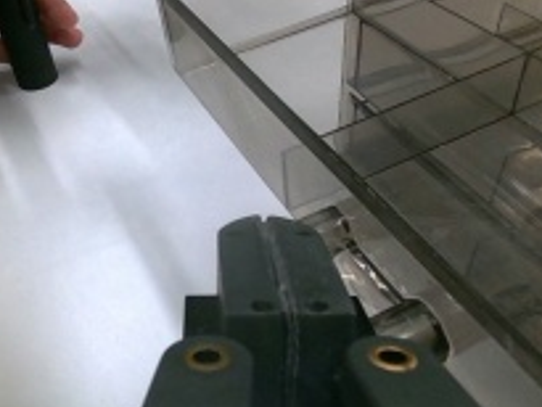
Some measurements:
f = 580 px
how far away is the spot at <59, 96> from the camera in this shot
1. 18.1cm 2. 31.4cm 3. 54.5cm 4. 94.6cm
2. 31.4cm

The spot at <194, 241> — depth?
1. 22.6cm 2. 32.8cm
1. 22.6cm

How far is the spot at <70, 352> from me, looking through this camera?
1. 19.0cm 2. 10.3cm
1. 19.0cm

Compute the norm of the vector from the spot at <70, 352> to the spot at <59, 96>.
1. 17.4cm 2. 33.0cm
1. 17.4cm

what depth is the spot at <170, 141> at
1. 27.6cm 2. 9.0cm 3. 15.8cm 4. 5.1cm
1. 27.6cm

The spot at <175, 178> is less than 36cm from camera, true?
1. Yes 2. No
1. Yes

